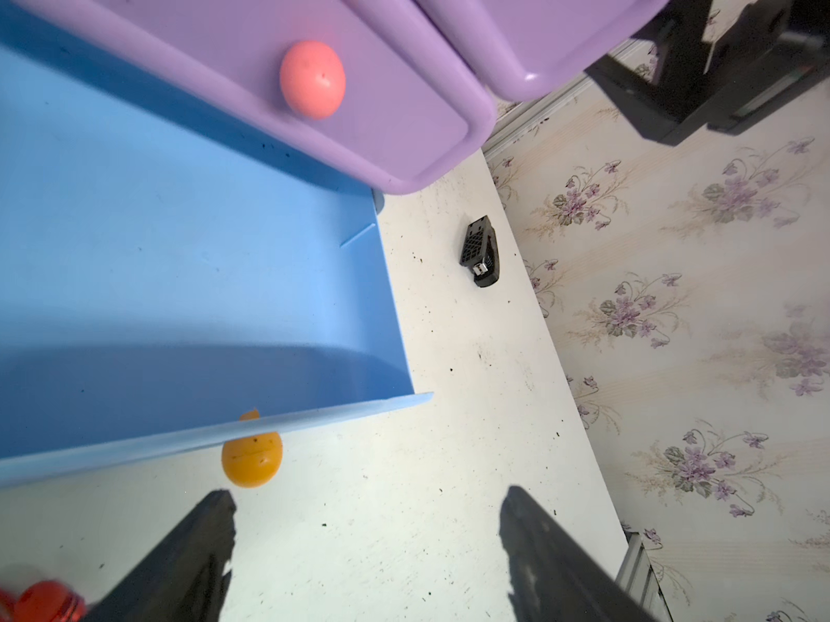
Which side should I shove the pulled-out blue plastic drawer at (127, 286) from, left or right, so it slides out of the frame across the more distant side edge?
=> left
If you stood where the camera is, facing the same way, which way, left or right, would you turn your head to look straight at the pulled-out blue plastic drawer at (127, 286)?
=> left
